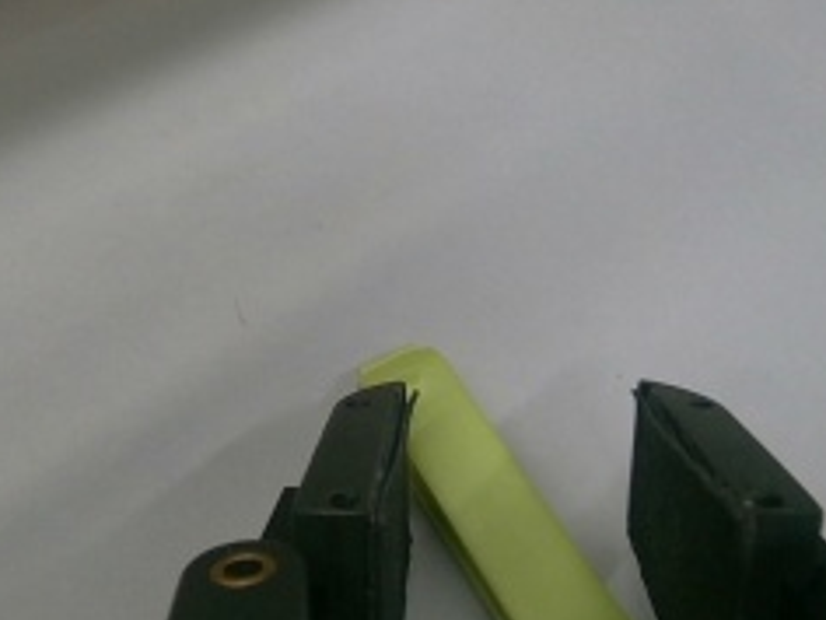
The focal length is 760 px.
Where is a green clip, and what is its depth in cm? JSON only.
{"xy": [554, 607], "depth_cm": 9.9}
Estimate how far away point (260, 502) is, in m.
0.114
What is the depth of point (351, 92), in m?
0.159
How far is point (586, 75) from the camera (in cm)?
16.7
